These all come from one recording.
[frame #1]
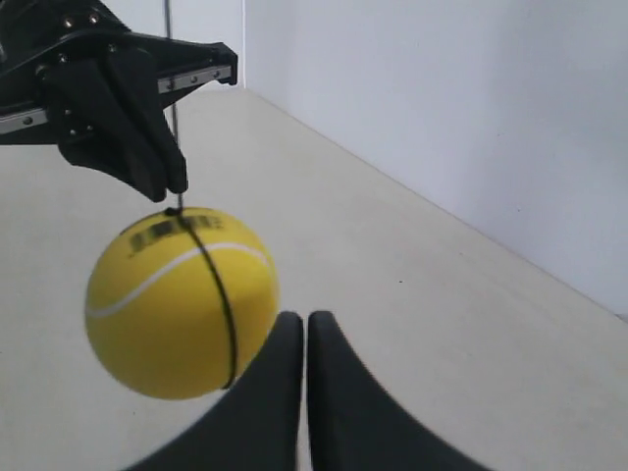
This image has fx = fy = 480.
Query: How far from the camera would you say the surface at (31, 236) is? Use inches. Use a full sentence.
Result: The distance between the camera and the surface at (31, 236) comes out to 19.0 inches.
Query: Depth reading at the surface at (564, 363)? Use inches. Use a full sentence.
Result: In camera coordinates, the surface at (564, 363) has a depth of 14.7 inches.
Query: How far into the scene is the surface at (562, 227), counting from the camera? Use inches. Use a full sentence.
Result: From the viewpoint of this photo, the surface at (562, 227) is 17.7 inches away.
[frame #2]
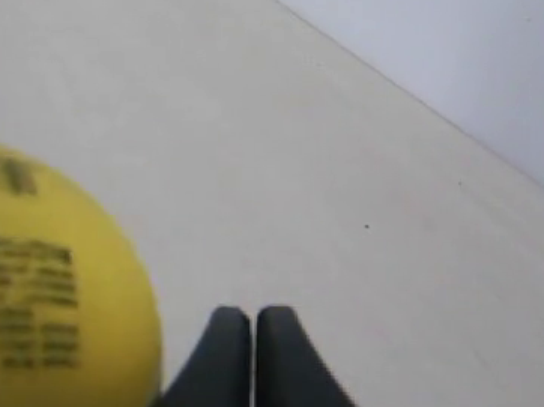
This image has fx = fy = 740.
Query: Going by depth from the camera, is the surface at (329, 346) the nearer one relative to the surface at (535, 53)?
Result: yes
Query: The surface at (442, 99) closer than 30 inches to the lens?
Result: yes
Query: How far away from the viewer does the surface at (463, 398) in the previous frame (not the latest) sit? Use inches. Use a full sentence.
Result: Looking through the camera, the surface at (463, 398) in the previous frame (not the latest) is about 13.3 inches away.
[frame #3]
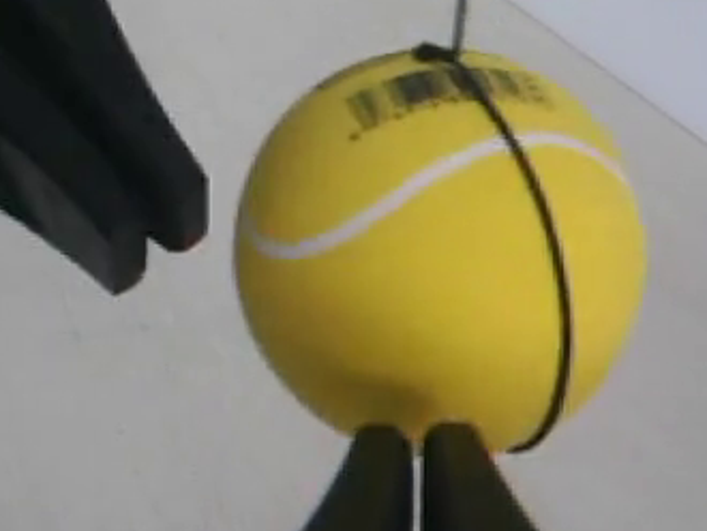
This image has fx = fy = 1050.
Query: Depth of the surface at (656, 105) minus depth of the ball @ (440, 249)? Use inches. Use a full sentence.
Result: Along the optical axis, the surface at (656, 105) is offset behind the ball @ (440, 249) by 17.4 inches.
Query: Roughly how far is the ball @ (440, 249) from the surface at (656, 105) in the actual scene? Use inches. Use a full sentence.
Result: The Euclidean distance from the ball @ (440, 249) to the surface at (656, 105) measures 18.7 inches.
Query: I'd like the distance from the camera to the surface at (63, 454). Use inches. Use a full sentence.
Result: The camera depth at the surface at (63, 454) is 13.2 inches.
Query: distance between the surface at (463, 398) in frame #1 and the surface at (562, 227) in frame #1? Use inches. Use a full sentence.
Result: The vector from the surface at (463, 398) in frame #1 to the surface at (562, 227) in frame #1 has a length of 8.1 inches.
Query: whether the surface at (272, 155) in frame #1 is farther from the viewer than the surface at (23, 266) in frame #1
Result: yes
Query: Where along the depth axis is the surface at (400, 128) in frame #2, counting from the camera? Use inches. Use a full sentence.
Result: The surface at (400, 128) in frame #2 has a depth from the camera of 20.5 inches.
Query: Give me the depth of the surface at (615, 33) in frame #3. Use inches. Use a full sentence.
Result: The camera is separated from the surface at (615, 33) in frame #3 by 22.4 inches.
